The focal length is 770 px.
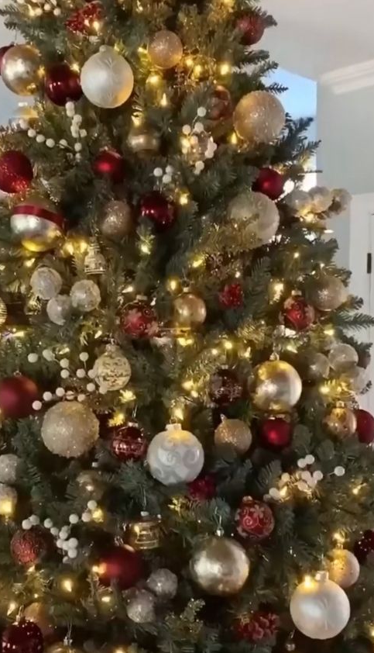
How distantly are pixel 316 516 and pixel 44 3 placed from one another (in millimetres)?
961

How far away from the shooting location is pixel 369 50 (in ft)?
9.19

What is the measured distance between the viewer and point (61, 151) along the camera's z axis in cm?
126

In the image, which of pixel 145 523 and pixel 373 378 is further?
pixel 373 378

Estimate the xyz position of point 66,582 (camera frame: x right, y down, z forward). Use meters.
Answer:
(-0.18, 0.37, 1.10)

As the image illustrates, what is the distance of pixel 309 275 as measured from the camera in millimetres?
1307

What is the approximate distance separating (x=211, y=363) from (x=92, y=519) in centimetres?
29

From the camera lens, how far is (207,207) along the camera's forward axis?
124 centimetres

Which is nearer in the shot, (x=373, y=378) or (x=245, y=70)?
(x=245, y=70)

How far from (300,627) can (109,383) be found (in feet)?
1.44

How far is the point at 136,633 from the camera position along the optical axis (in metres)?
1.10

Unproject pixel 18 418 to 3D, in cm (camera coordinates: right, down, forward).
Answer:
(-26, 14, 118)

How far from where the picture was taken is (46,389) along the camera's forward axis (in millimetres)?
1212

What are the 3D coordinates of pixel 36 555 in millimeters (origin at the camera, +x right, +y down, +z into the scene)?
(-217, 330, 1089)

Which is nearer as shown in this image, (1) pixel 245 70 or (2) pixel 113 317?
(2) pixel 113 317

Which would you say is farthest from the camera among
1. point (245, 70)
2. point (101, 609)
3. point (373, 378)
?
point (373, 378)

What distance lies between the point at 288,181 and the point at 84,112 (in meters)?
0.36

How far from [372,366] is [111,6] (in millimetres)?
2011

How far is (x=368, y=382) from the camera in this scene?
1404 mm

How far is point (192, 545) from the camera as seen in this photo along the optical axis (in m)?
1.10

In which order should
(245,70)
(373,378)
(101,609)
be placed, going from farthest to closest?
(373,378), (245,70), (101,609)

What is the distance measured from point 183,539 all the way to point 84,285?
1.35ft

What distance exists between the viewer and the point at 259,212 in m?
1.21
